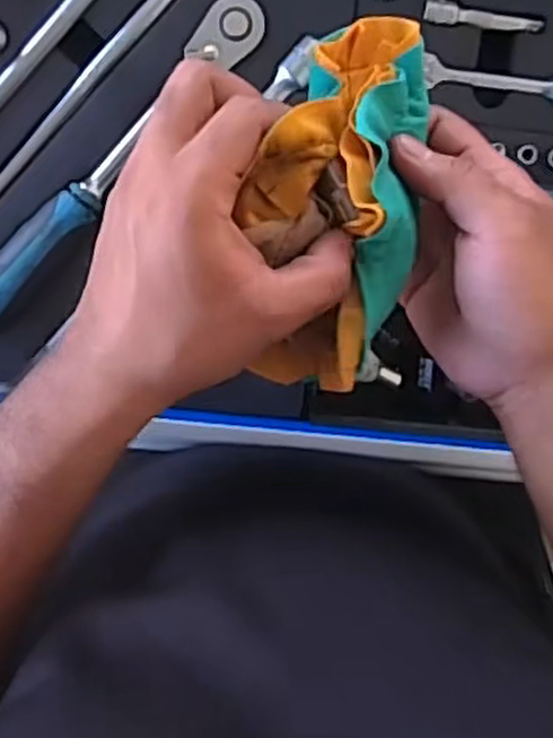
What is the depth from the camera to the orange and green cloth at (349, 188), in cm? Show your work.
Opposite edges: (363, 17), (324, 391)
Actual size across the line of sight: about 15.6 cm
Apparent size = sqrt((363 - 324)^2 + (391 - 17)^2) = 376 px
Focal length: about 820 px
Distance from the camera = focal length * actual size / apparent size = 820 * 15.6 / 376 = 34.0 cm
